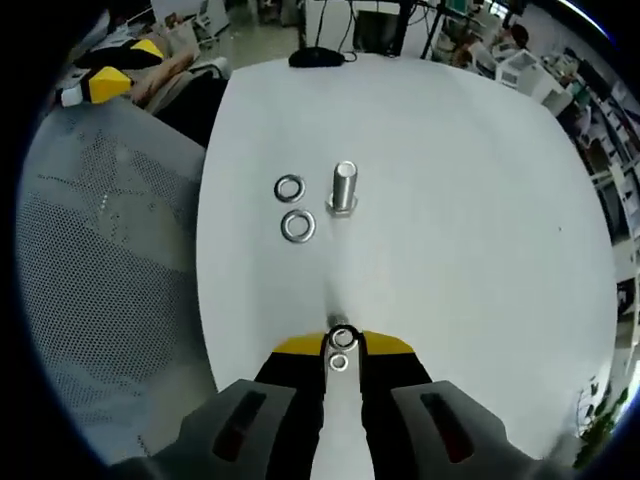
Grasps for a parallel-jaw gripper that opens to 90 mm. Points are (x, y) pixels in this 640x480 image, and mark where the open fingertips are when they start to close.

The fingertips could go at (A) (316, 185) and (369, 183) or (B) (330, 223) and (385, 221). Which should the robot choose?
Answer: A

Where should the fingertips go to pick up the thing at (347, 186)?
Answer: [[328, 177], [359, 199]]

